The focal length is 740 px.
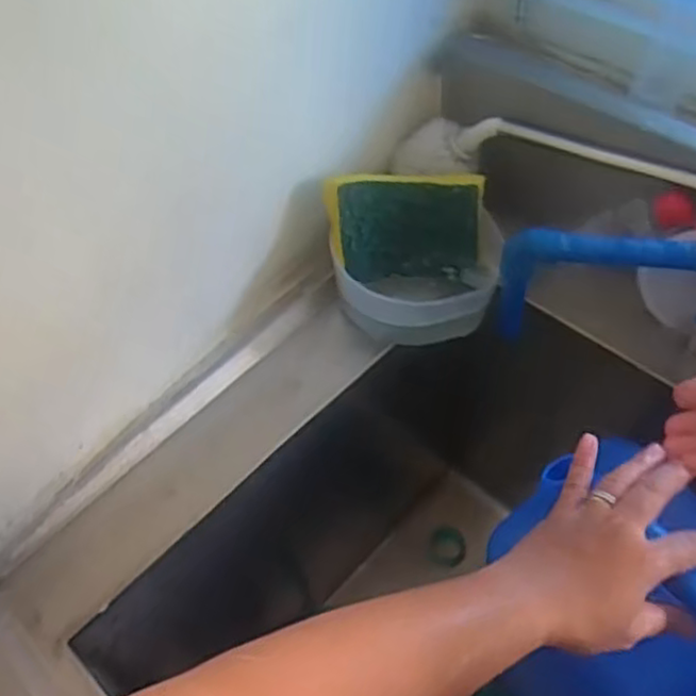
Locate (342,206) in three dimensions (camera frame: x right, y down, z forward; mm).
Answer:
(-5, -117, 619)

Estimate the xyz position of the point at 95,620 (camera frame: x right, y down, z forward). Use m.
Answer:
(-0.178, 0.192, 0.521)

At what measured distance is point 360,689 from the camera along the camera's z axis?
1.105ft

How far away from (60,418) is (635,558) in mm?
397

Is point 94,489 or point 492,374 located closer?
point 94,489

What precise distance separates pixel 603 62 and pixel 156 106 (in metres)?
0.397

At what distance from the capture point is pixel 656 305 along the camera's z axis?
2.015ft

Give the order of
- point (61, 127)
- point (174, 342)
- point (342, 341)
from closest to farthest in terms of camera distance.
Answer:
point (61, 127), point (174, 342), point (342, 341)

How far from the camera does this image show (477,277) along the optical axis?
0.651 m

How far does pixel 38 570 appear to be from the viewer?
0.536 metres

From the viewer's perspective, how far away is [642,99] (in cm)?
60.7

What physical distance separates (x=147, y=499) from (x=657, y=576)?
0.359 m

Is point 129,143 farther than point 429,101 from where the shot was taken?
No

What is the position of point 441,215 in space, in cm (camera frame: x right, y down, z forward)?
(8.2, -11.7, 65.7)

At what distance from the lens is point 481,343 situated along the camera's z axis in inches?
35.63

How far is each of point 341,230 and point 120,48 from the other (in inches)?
9.05

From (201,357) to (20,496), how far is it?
178 millimetres

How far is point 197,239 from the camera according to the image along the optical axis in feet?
1.913

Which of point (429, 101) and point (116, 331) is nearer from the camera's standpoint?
point (116, 331)

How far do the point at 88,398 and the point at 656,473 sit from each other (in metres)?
0.400

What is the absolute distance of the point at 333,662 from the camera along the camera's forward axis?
342 mm

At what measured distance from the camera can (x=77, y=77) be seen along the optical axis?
0.433 m

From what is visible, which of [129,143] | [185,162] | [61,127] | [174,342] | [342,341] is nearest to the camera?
[61,127]
